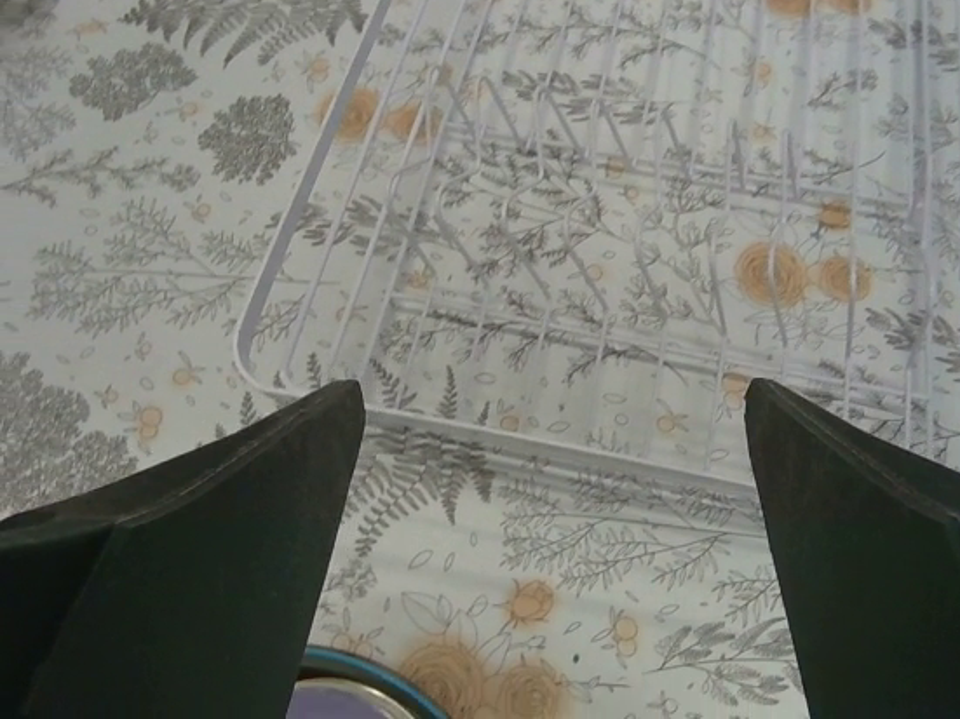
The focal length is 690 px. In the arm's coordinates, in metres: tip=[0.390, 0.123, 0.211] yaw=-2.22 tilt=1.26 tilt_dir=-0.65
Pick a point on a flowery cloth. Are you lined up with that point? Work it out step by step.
Flowery cloth: pixel (532, 589)
Going straight down, the gripper lands at: (556, 503)
Offset right in the picture ~ -0.011 m
Offset up in the picture ~ -0.038 m
Picture right, in the arm's axes = (cos(yaw), sin(yaw)) = (cos(-2.22), sin(-2.22)) = (-0.605, -0.797)
Picture up, in the arm's axes = (-sin(yaw), cos(yaw)) = (0.797, -0.605)
Move = offset right * picture right + offset up * picture up = -0.011 * (-0.605, -0.797) + (-0.038) * (0.797, -0.605) = (-0.024, 0.032) m
Target = tip + move = (0.390, 0.123) + (-0.024, 0.032) = (0.366, 0.155) m
Distance to move = sqrt((-0.024)**2 + 0.032**2) = 0.040 m
Lined up (within 0.02 m)? 0.040 >= 0.02, so no
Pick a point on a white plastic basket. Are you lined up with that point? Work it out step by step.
White plastic basket: pixel (500, 131)
Going straight down, the gripper lands at: (556, 503)
Offset right in the picture ~ -0.034 m
Offset up in the picture ~ 0.213 m
Picture right, in the arm's axes = (cos(yaw), sin(yaw)) = (cos(-2.22), sin(-2.22)) = (-0.605, -0.797)
Picture up, in the arm's axes = (-sin(yaw), cos(yaw)) = (0.797, -0.605)
Move = offset right * picture right + offset up * picture up = -0.034 * (-0.605, -0.797) + 0.213 * (0.797, -0.605) = (0.190, -0.102) m
Target = tip + move = (0.390, 0.123) + (0.190, -0.102) = (0.580, 0.021) m
Distance to move = sqrt(0.190**2 + (-0.102)**2) = 0.216 m
Lined up (within 0.02 m)? 0.216 >= 0.02, so no
